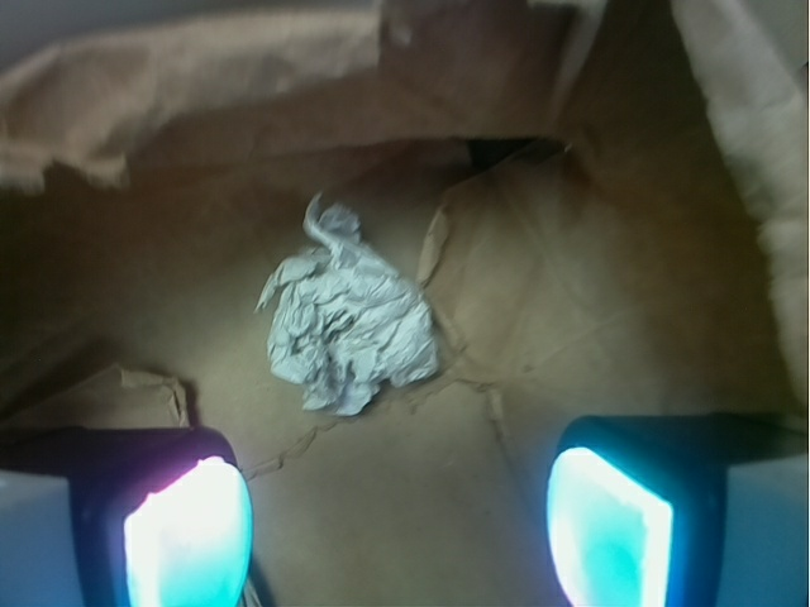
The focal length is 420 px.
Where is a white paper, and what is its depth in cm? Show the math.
Pixel: (348, 323)
Opposite edges: (272, 371), (394, 268)
Size in the image = sqrt((394 - 272)**2 + (371 - 268)**2) = 160 px
Actual size ~ 4.9 cm
Distance = focal length * actual size / size in the image = 420 * 4.9 / 160 = 12.9 cm
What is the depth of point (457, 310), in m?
0.156
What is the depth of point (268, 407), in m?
0.153
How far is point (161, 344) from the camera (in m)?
0.155
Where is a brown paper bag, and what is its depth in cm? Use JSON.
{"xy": [608, 278], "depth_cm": 15.2}
